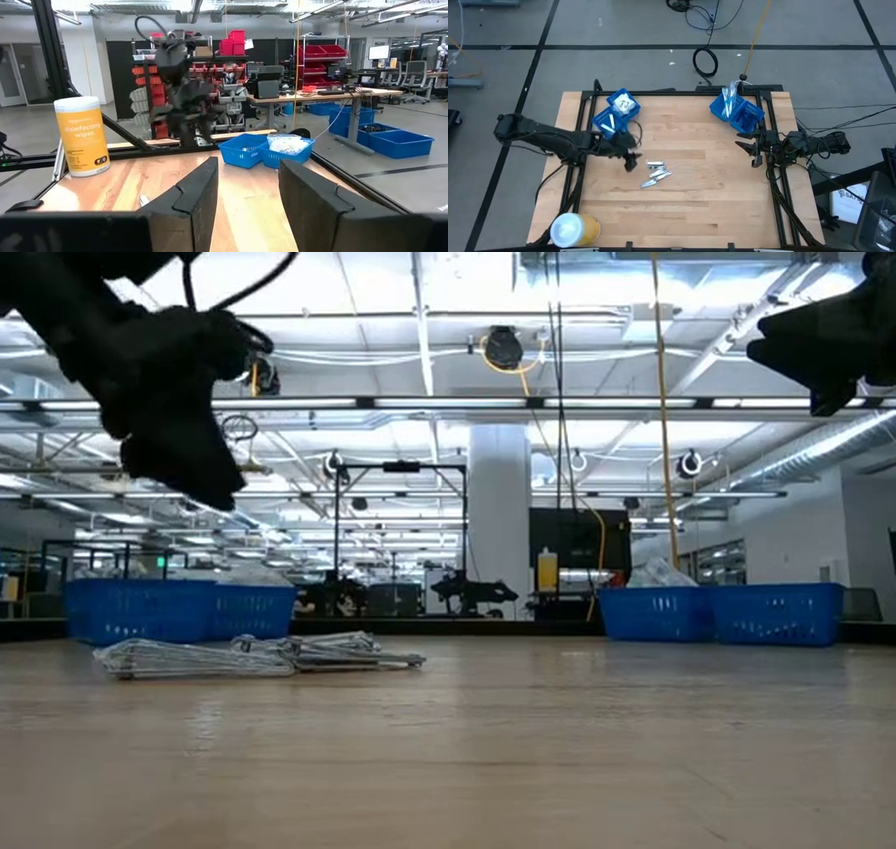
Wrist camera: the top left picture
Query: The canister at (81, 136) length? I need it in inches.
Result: 8.5 in.
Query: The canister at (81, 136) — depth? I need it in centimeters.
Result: 59.8 cm.
